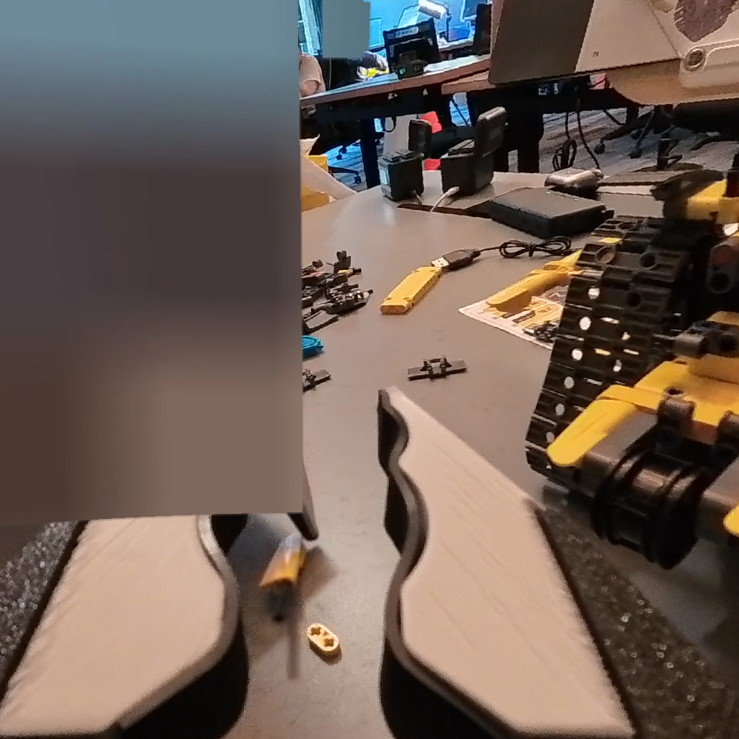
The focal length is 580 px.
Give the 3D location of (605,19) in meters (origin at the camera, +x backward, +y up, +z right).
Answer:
(-0.435, 0.222, 0.152)

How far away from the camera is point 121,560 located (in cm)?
7.9

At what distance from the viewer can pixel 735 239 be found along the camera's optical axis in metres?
0.191

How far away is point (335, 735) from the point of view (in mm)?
176

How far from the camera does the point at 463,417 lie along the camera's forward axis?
339 mm

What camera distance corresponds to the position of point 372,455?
1.044 ft

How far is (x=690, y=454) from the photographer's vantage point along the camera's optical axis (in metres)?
0.185

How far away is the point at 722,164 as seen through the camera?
11.695 feet

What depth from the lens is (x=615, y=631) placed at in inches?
2.85

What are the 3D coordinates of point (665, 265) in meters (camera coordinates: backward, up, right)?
(-0.218, 0.032, 0.102)

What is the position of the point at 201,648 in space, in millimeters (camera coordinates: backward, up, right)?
(-65, -35, -21)

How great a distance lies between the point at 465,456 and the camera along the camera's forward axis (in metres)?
0.108
